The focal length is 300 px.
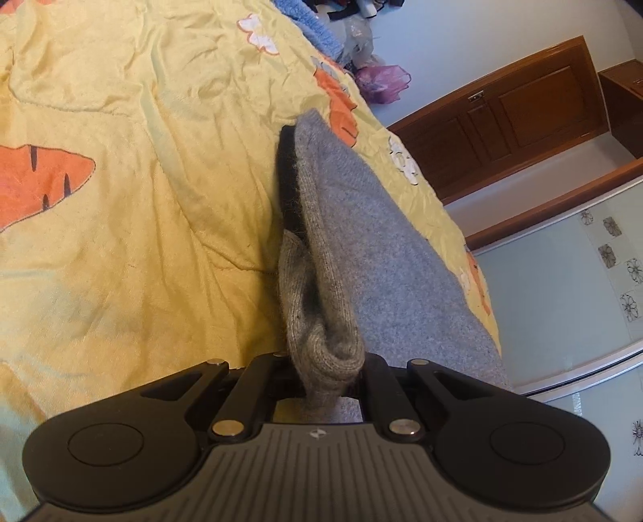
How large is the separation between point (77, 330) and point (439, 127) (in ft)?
7.773

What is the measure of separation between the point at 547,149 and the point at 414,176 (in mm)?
2356

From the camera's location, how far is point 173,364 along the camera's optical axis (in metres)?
0.114

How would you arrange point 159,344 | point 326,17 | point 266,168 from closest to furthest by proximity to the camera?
point 159,344 → point 266,168 → point 326,17

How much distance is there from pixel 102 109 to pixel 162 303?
107 mm

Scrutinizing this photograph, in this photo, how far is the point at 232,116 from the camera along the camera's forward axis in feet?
0.611

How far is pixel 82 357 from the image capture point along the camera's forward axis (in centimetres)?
8.2

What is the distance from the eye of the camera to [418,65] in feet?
5.416

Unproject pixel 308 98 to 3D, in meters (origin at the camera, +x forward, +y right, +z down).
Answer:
(0.284, -0.010, -0.177)

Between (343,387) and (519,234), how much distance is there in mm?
1531

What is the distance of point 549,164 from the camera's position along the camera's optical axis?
1.871 metres

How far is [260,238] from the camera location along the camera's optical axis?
18.3 cm

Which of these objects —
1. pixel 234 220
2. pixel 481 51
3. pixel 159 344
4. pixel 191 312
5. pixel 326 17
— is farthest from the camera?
pixel 481 51

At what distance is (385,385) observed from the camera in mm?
80

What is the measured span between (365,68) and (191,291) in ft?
6.124

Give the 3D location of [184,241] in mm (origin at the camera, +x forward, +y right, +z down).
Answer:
(143, -68, -12)

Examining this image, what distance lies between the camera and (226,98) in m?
0.187

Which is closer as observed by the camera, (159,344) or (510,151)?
(159,344)

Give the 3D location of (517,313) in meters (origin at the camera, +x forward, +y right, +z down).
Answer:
(1.063, 0.849, 0.203)

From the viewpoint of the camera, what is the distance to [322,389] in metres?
0.096

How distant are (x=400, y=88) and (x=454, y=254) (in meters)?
1.494

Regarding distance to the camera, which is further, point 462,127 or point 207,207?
point 462,127

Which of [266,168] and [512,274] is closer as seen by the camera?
[266,168]
